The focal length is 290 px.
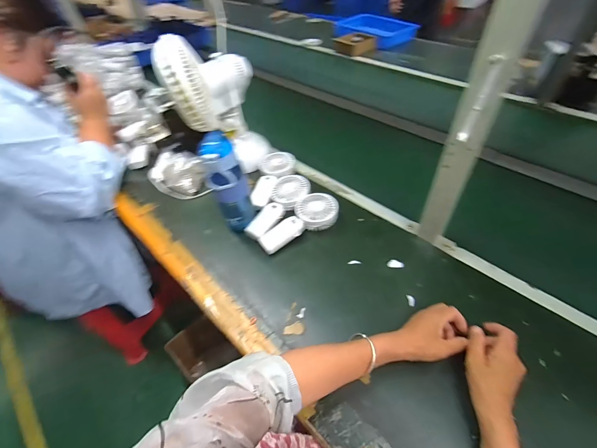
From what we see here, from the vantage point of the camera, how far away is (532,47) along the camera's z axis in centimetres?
102.8

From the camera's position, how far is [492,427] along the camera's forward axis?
37.1 centimetres

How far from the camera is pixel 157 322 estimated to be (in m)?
1.256

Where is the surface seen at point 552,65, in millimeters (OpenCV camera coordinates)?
(815, -508, 942)

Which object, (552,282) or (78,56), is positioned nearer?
(552,282)

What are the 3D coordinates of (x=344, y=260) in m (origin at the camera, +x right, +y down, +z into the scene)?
(0.092, 0.074, 0.596)

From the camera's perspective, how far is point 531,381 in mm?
435

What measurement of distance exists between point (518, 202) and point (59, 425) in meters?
1.738

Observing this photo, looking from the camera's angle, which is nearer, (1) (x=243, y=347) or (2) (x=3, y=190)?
(1) (x=243, y=347)

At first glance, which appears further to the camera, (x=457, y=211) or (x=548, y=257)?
(x=457, y=211)

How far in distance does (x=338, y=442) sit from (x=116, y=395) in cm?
114.2

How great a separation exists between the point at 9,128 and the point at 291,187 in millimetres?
635

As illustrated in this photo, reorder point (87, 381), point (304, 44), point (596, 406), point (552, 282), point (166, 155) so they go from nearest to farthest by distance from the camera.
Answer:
point (596, 406) → point (166, 155) → point (552, 282) → point (87, 381) → point (304, 44)

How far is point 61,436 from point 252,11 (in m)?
2.405

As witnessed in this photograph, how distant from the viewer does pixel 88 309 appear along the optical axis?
913mm

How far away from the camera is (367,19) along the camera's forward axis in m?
1.574

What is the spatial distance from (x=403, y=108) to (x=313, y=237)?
111.2 cm

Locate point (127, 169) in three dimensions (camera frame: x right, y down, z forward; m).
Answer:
(-0.494, -0.158, 0.848)

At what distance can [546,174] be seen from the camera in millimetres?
765

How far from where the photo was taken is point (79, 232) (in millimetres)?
779

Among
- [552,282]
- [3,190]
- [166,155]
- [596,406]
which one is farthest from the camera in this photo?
[552,282]

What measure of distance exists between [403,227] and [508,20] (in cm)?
38.8

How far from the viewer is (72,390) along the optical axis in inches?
45.15
